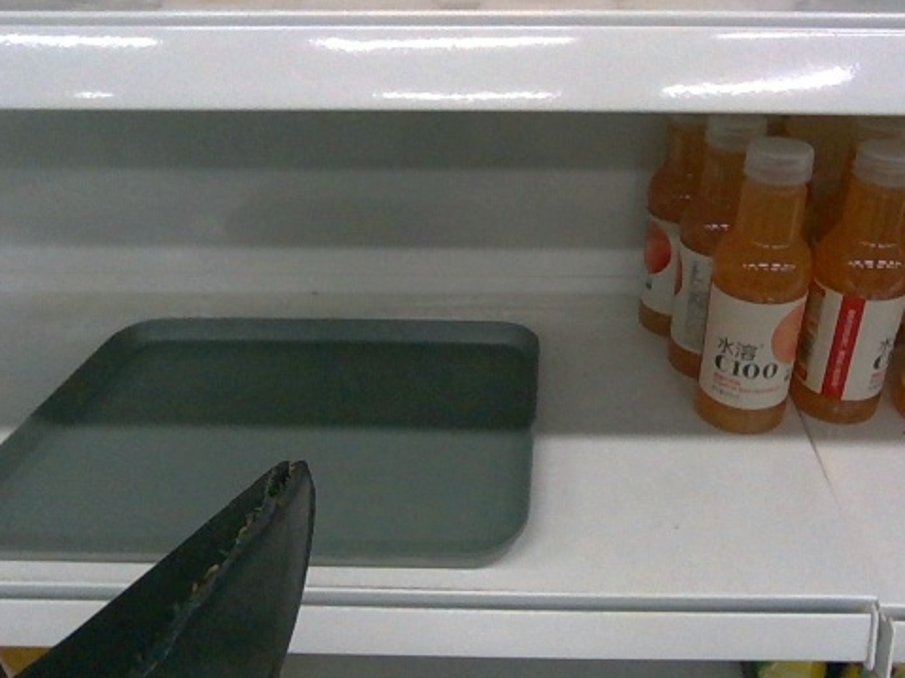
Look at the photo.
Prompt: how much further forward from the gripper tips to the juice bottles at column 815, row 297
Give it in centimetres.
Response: 36.8 centimetres

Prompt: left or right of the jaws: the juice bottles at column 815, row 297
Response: Right

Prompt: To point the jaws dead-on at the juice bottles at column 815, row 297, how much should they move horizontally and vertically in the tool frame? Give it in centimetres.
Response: Right by 16.5 centimetres / down by 17.4 centimetres

